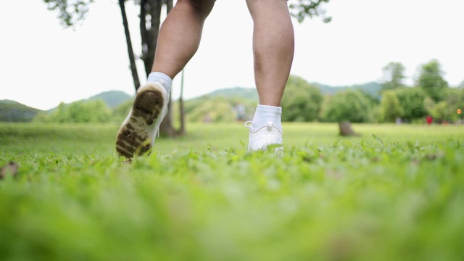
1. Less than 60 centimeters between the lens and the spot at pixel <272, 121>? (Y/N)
N
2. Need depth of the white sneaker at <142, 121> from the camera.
143.8 centimeters.
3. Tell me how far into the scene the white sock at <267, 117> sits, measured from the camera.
143.9 centimeters, roughly.
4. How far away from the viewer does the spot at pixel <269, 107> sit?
About 144.0 centimeters from the camera.
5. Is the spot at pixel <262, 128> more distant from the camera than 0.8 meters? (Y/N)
Y
